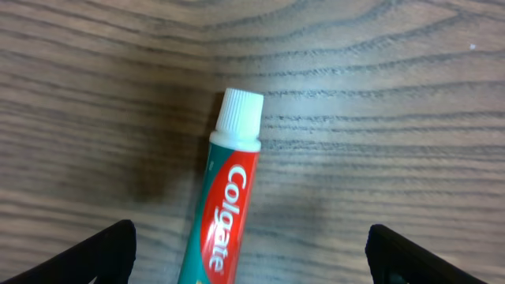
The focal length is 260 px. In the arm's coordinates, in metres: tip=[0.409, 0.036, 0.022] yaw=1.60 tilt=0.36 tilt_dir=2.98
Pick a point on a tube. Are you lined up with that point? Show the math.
Tube: at (213, 249)
Going straight down, the gripper lands at: (249, 222)
Gap right in the image ≈ -0.014 m
Gap up in the image ≈ -0.009 m
Image right, in the arm's axes = (cos(yaw), sin(yaw)) = (cos(1.60), sin(1.60)) = (-0.029, 1.000)
Image up, in the arm's axes = (-sin(yaw), cos(yaw)) = (-1.000, -0.029)
Move = gap right × image right + gap up × image up = -0.014 × (-0.029, 1.000) + (-0.009) × (-1.000, -0.029) = (0.009, -0.014) m
New position = tip + move = (0.409, 0.036) + (0.009, -0.014) = (0.418, 0.022) m
Length of the move = √(0.009² + (-0.014)²) = 0.017 m
Lined up (within 0.02 m)? 0.017 < 0.02, so yes
